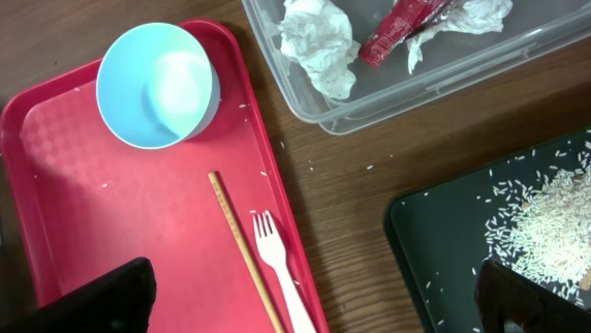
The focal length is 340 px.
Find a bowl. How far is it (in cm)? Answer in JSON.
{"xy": [158, 82], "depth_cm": 35.7}
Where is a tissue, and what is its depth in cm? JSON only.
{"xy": [319, 46], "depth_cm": 29.3}
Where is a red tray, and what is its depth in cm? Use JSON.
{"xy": [117, 204], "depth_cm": 36.4}
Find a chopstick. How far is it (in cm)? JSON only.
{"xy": [213, 178], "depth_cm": 34.6}
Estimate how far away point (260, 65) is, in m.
0.347
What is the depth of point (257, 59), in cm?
34.8
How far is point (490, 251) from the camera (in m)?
0.306
